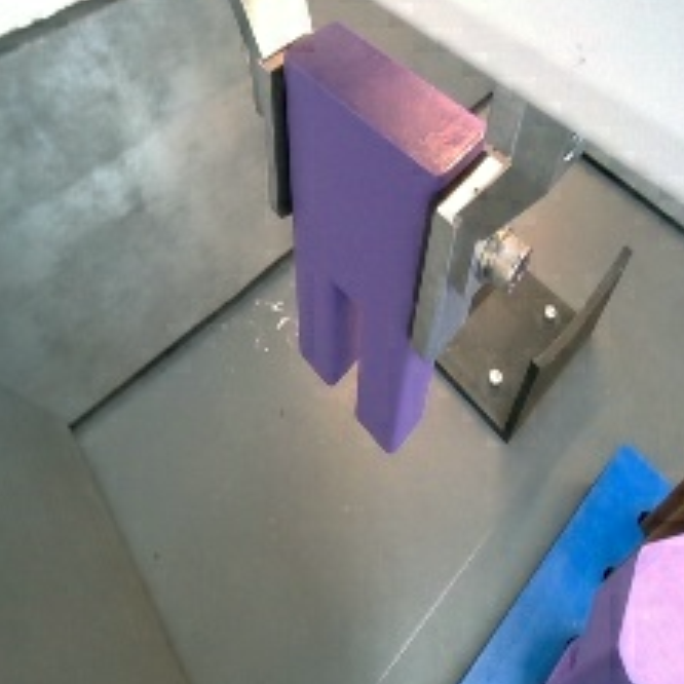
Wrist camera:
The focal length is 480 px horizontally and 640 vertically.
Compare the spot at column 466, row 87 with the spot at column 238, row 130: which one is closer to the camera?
The spot at column 238, row 130, I think.
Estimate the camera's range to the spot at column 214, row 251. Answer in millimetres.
Close to 414 millimeters.
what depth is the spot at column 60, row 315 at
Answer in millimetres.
About 360 millimeters.
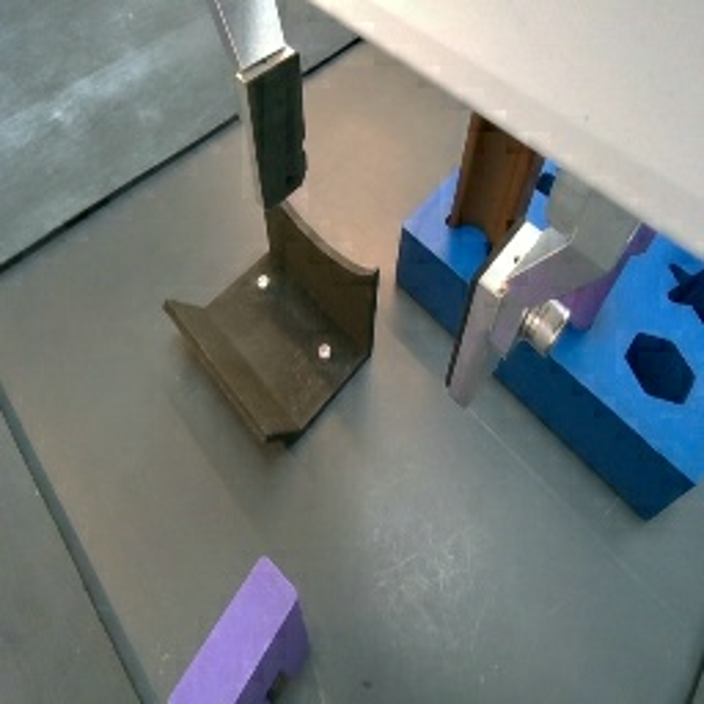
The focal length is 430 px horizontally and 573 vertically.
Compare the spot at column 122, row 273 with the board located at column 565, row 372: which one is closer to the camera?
The board located at column 565, row 372, I think.
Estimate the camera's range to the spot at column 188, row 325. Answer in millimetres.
Close to 311 millimeters.
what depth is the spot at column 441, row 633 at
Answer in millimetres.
About 258 millimeters.
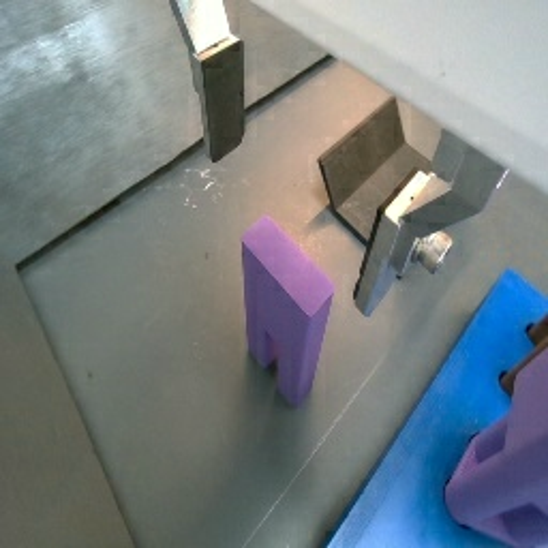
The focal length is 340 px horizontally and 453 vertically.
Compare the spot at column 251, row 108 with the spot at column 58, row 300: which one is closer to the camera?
The spot at column 58, row 300, I think.
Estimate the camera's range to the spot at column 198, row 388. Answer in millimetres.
Close to 249 millimeters.
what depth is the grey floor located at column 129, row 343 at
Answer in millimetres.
About 264 millimeters.
